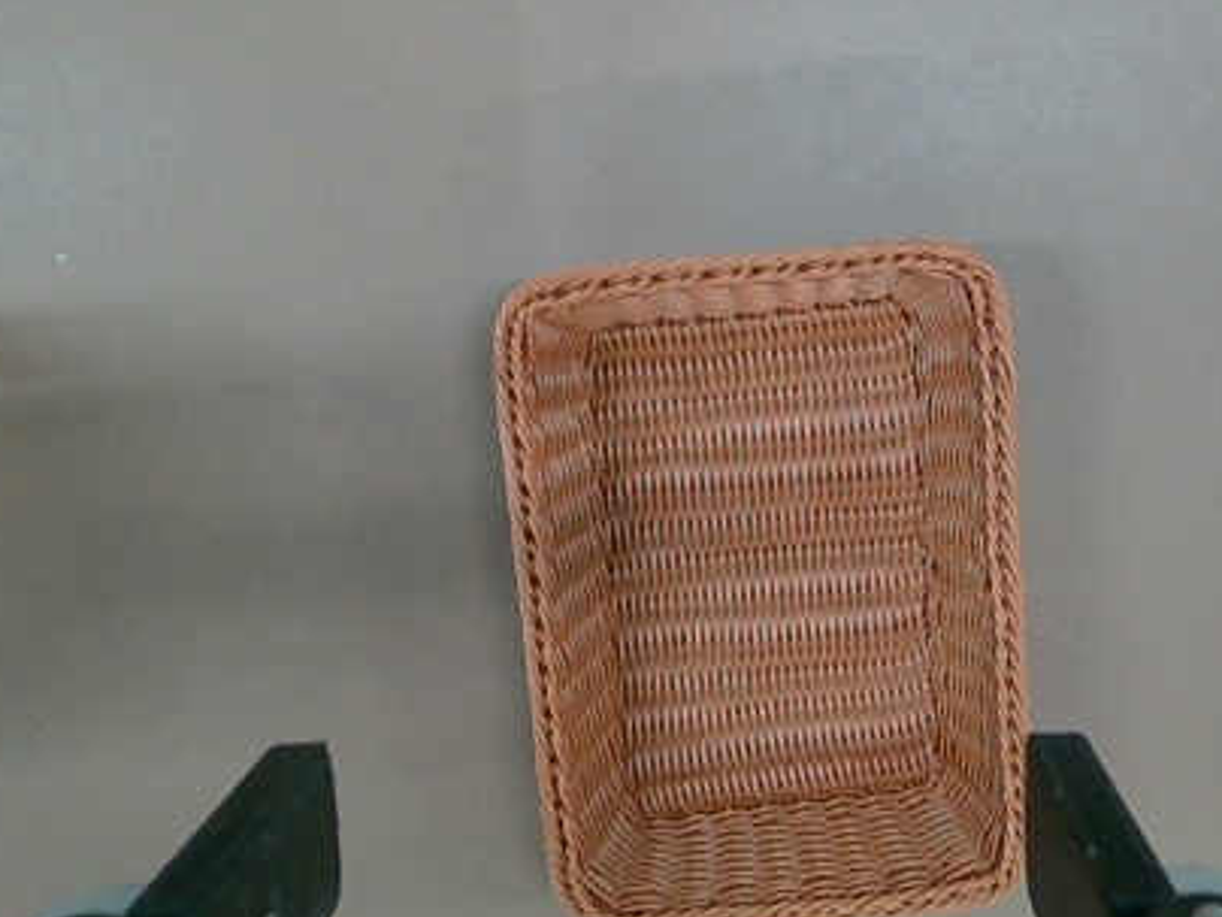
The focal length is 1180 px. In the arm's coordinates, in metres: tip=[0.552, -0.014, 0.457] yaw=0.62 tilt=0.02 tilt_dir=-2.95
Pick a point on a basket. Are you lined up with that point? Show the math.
Basket: at (763, 446)
Spot straight below the gripper: (747, 354)
Gap right in the image ≈ 0.009 m
Gap up in the image ≈ -0.048 m
Image right, in the arm's axes = (cos(yaw), sin(yaw)) = (cos(0.62), sin(0.62)) = (0.814, 0.581)
Image up, in the arm's axes = (-sin(yaw), cos(yaw)) = (-0.581, 0.814)
Move = gap right × image right + gap up × image up = 0.009 × (0.814, 0.581) + (-0.048) × (-0.581, 0.814) = (0.035, -0.034) m
New position = tip + move = (0.552, -0.014) + (0.035, -0.034) = (0.587, -0.048) m
Length of the move = √(0.035² + (-0.034)²) = 0.049 m
Lined up (within 0.02 m)? 0.049 ≥ 0.02, so no
